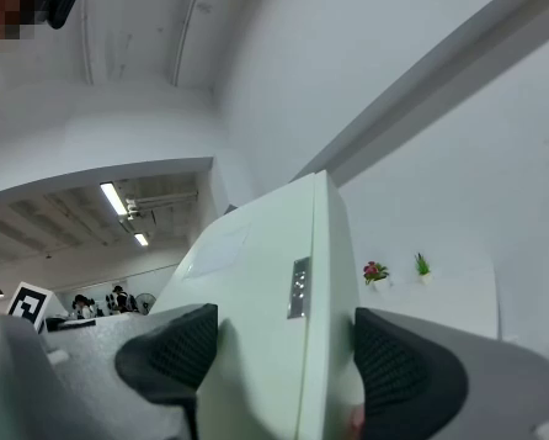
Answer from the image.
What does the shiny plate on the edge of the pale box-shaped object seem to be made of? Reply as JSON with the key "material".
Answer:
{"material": "metal"}
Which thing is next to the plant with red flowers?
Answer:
A small green plant is next to the plant with red flowers.
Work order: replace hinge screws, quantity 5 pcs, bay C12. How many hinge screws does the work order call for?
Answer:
5 pcs
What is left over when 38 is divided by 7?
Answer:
The remainder is 3, since 7 times 5 is 35.
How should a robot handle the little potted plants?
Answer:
Gently, keeping them upright.
Is it the spot at 296,290 or the spot at pixel 161,277 that's closer to the camera?
Answer:
Pretty sure it's the spot at 296,290.
